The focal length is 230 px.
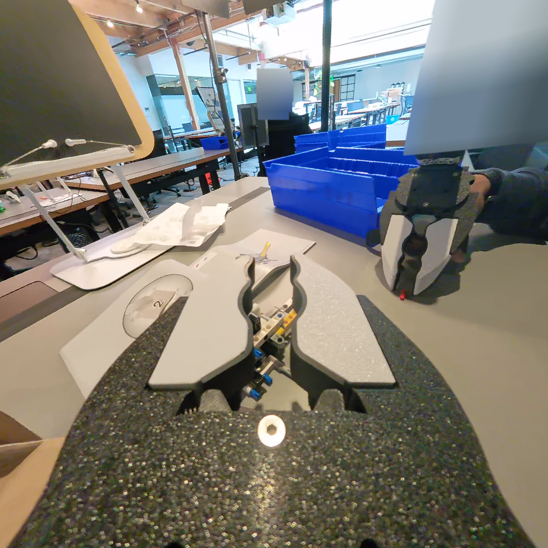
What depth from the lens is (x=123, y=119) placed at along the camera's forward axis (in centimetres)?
43.8

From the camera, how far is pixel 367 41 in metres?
4.851

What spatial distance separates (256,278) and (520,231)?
41.0 centimetres

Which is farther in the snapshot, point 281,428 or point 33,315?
point 33,315

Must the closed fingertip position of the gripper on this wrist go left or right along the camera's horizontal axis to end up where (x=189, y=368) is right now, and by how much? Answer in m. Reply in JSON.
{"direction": "left", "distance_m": 0.024}

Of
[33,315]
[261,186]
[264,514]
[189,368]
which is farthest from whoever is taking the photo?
[261,186]

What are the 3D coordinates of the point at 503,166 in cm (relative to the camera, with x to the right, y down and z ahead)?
(76.4, -35.7, 76.5)

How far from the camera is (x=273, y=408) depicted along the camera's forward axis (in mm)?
184

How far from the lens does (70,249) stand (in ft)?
1.304

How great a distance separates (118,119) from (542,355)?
0.676 metres

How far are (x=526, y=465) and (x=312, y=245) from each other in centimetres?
31.4

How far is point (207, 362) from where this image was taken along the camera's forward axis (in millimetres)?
68

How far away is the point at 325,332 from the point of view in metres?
0.077

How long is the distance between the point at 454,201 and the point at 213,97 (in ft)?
10.658

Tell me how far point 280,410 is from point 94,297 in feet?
1.021

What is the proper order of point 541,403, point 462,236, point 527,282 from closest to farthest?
point 541,403
point 462,236
point 527,282

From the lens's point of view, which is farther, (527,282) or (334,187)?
(334,187)

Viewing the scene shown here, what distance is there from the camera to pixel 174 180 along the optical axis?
188.0 centimetres

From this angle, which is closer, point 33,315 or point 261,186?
point 33,315

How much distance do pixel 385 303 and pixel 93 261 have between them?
482 mm

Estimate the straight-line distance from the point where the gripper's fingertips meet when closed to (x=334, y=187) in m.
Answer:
0.299

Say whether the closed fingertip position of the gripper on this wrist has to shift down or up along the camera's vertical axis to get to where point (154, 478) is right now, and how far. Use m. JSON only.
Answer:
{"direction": "down", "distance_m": 0.048}

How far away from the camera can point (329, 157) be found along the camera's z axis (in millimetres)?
608

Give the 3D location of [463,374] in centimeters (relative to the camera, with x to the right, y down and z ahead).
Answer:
(15.8, 8.4, 19.2)

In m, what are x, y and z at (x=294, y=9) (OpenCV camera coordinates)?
(0.412, -5.413, 4.712)

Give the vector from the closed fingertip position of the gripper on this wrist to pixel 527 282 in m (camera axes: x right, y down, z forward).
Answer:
(0.300, 0.020, 0.128)

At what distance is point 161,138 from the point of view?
3526 mm
